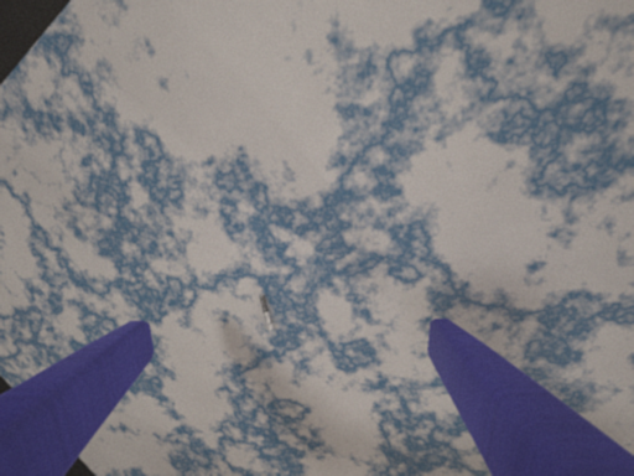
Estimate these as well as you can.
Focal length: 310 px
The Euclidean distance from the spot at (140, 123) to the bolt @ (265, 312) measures 3.9 in.
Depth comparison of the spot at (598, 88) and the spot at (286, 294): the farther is the spot at (286, 294).
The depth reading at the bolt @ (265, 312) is 5.7 in.
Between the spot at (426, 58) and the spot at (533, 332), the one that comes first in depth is the spot at (426, 58).
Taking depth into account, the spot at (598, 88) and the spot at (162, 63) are 5.9 in apart.
